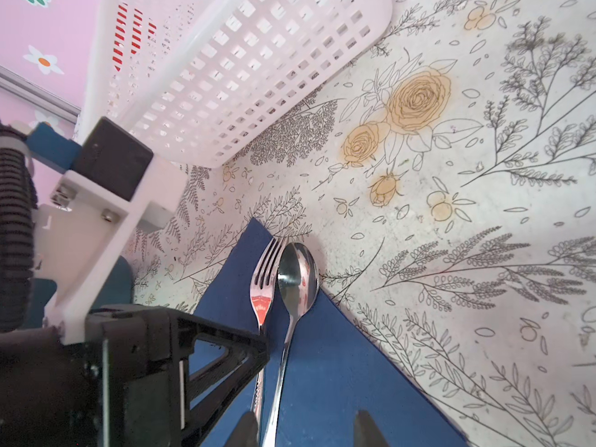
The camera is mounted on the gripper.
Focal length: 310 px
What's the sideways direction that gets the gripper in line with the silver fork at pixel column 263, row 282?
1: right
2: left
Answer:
2
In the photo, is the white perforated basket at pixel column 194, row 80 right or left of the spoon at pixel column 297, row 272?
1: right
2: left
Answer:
2
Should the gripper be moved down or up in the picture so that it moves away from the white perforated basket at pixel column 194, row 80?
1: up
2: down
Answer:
2
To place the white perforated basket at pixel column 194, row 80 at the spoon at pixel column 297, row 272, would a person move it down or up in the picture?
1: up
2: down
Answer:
2
